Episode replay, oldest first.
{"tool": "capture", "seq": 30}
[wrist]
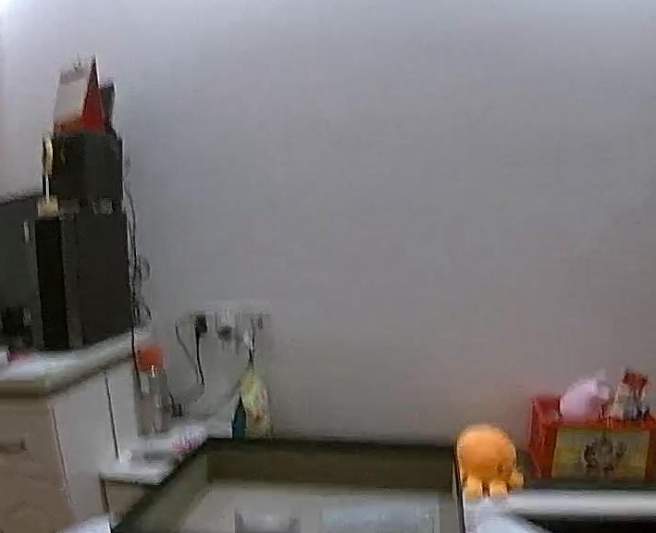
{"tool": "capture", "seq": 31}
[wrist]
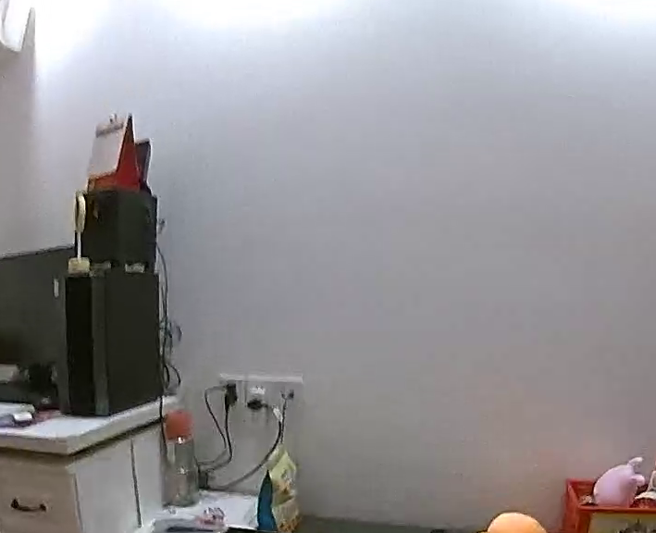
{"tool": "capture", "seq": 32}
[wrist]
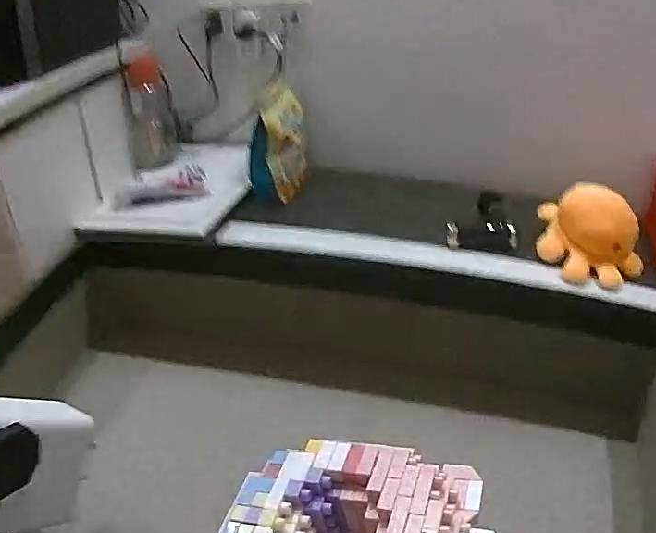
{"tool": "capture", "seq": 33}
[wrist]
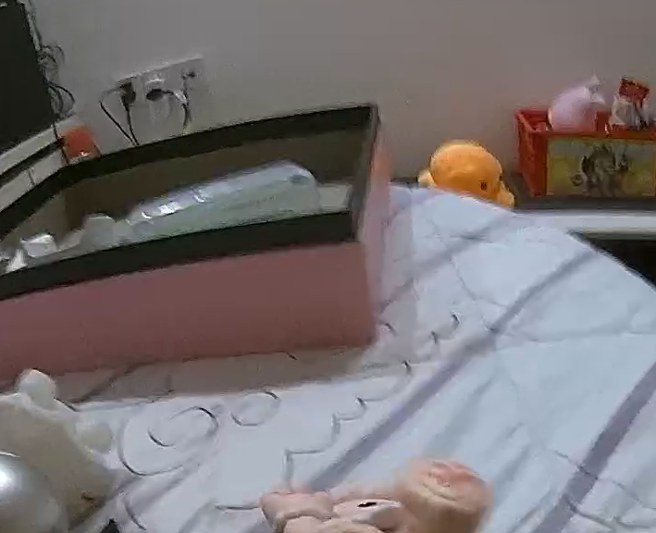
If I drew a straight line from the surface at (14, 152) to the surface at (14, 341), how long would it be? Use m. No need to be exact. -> approximately 1.1 meters
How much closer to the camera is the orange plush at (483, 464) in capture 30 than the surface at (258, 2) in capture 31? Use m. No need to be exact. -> 0.5 meters
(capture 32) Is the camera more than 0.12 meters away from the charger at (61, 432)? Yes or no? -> yes
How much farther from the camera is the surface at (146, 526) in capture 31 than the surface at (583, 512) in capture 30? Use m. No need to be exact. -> 0.2 meters
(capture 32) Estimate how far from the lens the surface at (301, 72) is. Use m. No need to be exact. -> approximately 1.2 meters
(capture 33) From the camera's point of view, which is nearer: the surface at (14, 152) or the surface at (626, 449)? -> the surface at (626, 449)
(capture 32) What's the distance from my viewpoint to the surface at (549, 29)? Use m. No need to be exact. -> approximately 1.0 meters
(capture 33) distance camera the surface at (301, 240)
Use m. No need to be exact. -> approximately 0.2 meters
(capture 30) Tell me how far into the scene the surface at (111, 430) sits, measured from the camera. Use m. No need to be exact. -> approximately 1.4 meters
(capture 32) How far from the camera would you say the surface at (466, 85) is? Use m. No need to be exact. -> approximately 1.1 meters
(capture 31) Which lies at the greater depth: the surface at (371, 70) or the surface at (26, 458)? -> the surface at (371, 70)
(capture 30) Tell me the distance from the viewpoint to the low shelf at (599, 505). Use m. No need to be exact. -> approximately 1.1 meters
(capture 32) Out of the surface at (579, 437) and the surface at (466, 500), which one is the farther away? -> the surface at (579, 437)
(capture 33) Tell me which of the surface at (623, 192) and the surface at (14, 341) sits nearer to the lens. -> the surface at (14, 341)
